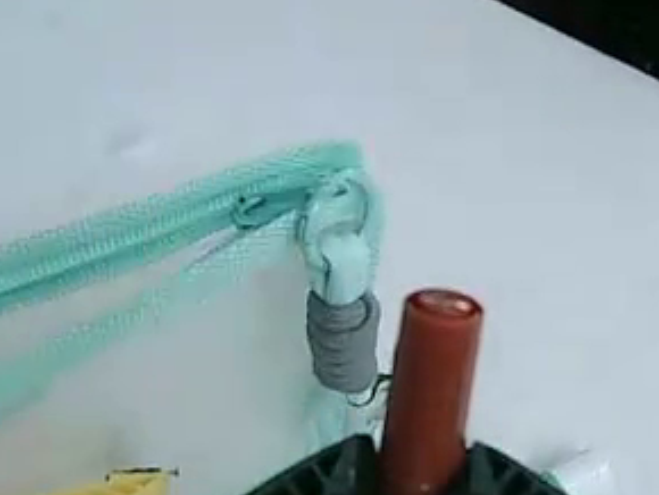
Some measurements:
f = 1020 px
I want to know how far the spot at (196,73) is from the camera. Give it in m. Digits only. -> 0.535
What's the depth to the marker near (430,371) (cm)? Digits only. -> 12.7
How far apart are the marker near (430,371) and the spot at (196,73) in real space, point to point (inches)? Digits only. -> 16.9
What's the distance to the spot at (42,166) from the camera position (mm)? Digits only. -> 500
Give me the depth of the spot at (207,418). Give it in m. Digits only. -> 0.417
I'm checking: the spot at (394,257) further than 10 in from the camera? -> yes
